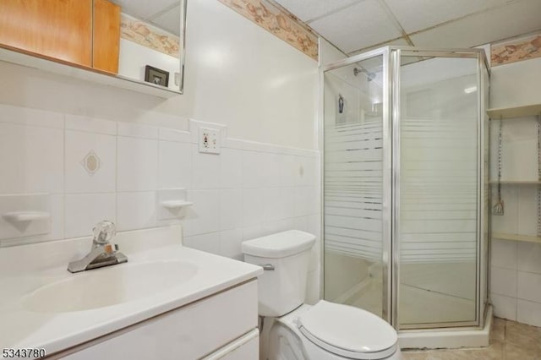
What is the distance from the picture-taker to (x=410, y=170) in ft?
6.04

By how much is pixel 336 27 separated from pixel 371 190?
3.88ft

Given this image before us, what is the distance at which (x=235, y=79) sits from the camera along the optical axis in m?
1.49

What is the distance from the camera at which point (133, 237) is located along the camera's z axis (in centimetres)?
106

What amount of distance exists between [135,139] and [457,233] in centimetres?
201

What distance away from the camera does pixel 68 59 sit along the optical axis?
2.77ft

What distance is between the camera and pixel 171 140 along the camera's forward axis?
3.92 feet

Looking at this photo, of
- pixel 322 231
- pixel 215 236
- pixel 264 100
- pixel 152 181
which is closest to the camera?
pixel 152 181

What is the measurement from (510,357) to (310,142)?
182 centimetres

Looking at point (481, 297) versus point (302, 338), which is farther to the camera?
point (481, 297)

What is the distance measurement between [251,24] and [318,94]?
2.57 feet

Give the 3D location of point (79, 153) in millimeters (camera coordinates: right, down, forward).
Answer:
(-645, -90, 946)

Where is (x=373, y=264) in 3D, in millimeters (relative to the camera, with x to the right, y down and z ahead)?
(716, 592, 1958)

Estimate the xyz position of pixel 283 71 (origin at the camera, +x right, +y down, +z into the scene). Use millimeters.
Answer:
(85, -708, 1830)

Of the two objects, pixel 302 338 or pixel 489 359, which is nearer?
pixel 302 338

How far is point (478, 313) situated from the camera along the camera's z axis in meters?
1.86

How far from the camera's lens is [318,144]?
2.17m

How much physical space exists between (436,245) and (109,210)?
192cm

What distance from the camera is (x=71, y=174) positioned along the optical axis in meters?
0.93

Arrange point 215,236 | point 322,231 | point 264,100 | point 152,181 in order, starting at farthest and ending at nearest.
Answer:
point 322,231 → point 264,100 → point 215,236 → point 152,181

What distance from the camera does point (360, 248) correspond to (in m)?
2.00

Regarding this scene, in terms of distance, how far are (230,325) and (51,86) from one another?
3.03 ft
